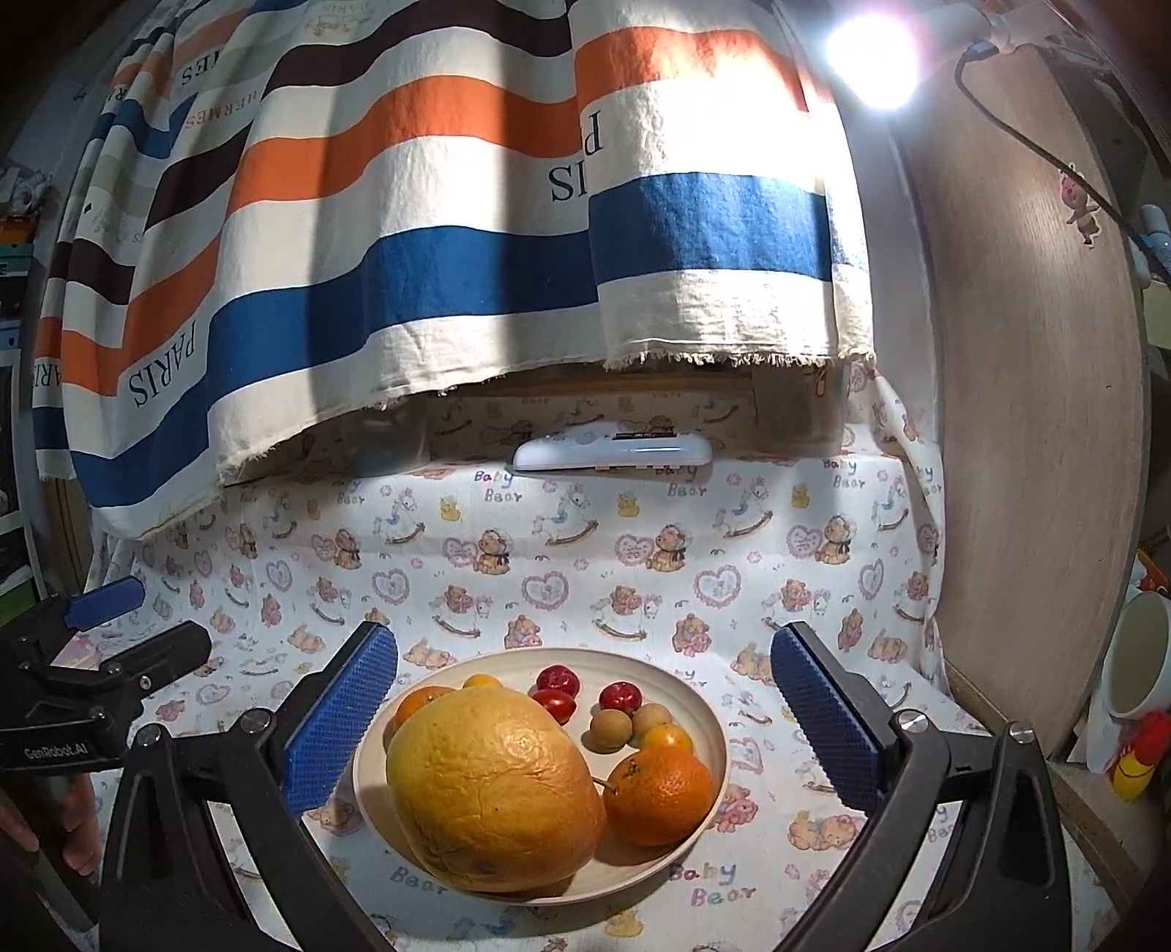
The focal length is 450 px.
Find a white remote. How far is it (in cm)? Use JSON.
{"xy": [599, 444], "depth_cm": 30.7}
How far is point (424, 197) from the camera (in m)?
0.234
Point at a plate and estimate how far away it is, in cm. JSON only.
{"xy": [620, 864], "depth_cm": 14.3}
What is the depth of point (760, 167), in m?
0.204
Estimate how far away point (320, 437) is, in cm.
44.8
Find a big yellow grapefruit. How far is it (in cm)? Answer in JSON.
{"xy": [498, 805], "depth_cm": 11.2}
